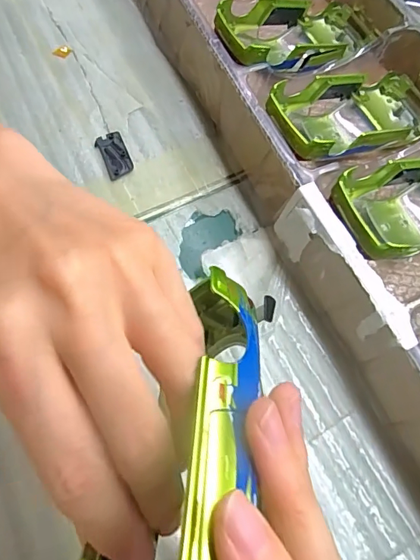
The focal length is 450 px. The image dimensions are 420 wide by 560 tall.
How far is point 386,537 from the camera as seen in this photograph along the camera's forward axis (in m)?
0.243

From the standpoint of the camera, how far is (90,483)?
12.3 centimetres

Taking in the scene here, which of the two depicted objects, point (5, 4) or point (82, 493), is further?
point (5, 4)

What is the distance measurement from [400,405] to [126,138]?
0.218 metres

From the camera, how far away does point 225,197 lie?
0.948 ft

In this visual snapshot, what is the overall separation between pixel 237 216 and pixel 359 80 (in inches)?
5.03

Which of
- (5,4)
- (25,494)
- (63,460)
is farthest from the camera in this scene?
(5,4)

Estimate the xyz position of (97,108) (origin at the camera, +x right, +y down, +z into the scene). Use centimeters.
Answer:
(-8.0, -12.4, 29.6)

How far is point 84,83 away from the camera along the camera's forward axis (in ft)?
0.983

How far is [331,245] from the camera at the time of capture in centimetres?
23.0

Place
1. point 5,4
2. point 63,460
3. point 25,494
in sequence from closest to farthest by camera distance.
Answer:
1. point 63,460
2. point 25,494
3. point 5,4

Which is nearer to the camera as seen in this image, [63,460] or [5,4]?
[63,460]

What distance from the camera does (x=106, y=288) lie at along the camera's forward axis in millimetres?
126

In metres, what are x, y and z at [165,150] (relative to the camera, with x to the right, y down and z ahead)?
(-0.031, -0.092, 0.296)

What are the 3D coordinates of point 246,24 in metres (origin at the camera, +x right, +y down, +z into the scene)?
(0.027, -0.192, 0.302)

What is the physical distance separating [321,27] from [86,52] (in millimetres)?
192

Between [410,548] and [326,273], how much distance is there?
12.6 cm

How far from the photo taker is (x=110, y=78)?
0.306m

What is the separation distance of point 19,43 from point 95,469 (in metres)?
0.310

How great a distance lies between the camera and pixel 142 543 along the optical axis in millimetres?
143

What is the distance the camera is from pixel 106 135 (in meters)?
0.287

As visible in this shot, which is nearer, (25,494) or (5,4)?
(25,494)

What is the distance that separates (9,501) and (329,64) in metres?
0.316
